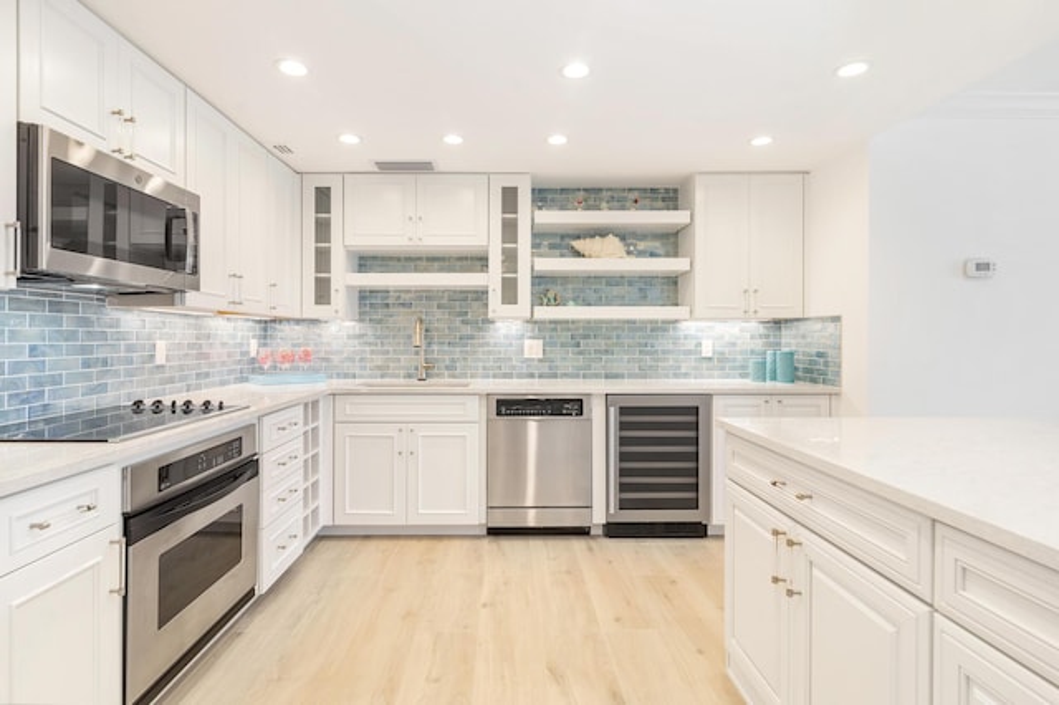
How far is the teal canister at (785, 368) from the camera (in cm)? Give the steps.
Opposite edges: (785, 350), (785, 383)
Actual span ≈ 22.6 cm
Span in pixels = 383 - 350 = 33 px
Focal length ≈ 570 px
Distance = focal length · actual span / span in pixels = 570 · 22.6 / 33 = 390.4 cm
